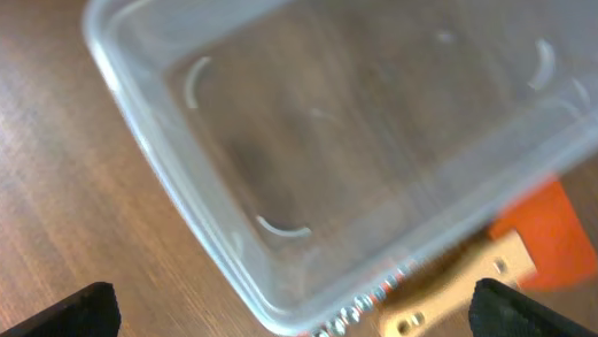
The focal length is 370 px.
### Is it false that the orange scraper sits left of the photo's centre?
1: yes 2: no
1: yes

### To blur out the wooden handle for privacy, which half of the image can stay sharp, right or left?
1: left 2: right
1: left

